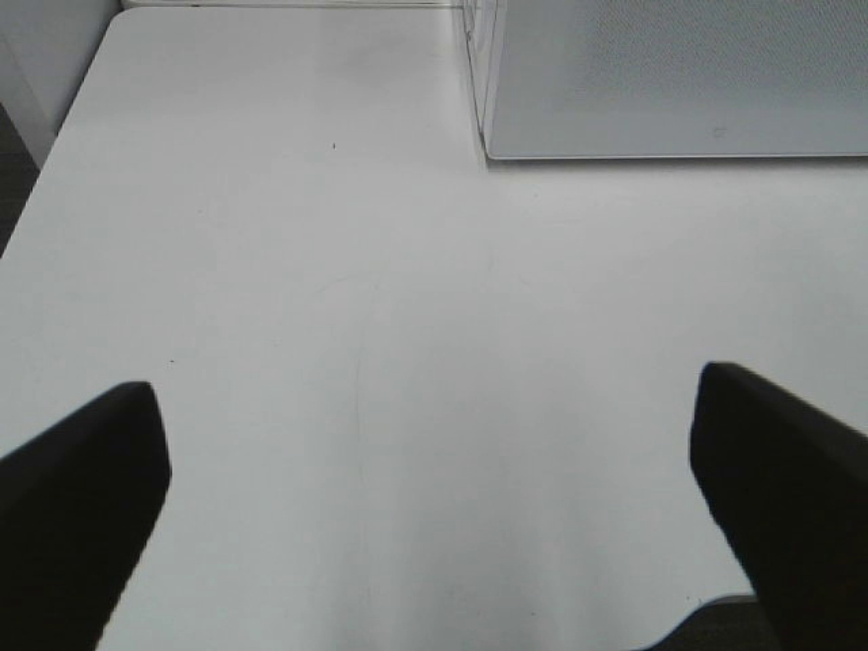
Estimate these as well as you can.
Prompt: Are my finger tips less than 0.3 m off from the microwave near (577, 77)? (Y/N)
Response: N.

